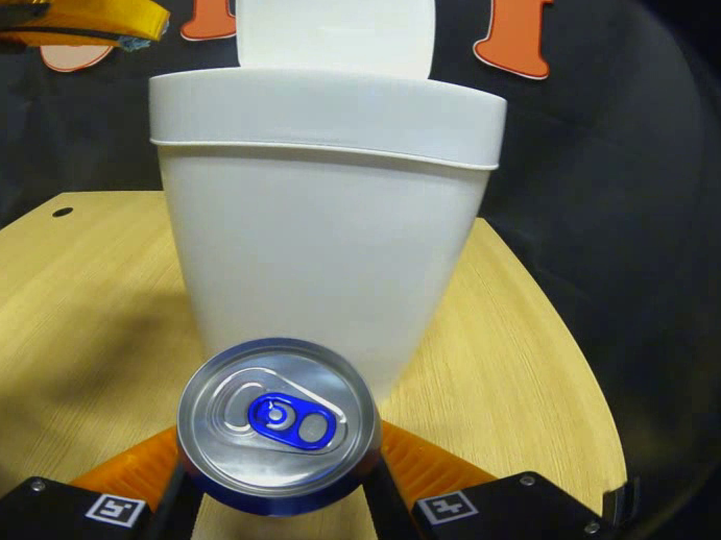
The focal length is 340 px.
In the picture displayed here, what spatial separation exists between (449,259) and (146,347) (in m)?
0.313

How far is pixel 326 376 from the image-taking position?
0.331 feet

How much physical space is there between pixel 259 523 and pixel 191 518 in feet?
0.543

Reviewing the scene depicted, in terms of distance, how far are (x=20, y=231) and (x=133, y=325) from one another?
0.484 meters

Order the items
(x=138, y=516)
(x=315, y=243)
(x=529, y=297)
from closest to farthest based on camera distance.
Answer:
(x=138, y=516) < (x=315, y=243) < (x=529, y=297)

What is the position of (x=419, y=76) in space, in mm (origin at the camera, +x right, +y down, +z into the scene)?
(69, -202, 262)

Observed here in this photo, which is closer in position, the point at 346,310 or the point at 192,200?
the point at 192,200

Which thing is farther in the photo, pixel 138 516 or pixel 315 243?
pixel 315 243

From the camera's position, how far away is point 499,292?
495 mm

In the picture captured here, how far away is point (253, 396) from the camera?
0.297 ft

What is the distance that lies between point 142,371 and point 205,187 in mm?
238

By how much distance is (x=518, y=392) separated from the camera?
33.2cm

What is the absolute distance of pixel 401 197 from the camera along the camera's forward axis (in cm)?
16.8

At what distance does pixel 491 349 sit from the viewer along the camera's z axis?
15.25 inches

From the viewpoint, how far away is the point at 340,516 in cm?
19.7

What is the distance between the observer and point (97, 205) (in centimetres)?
53.7

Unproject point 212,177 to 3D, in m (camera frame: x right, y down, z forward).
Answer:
(-0.076, -0.057, 0.159)

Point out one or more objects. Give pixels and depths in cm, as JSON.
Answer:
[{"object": "wooden desktop", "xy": [45, 334], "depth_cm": 27.0}]
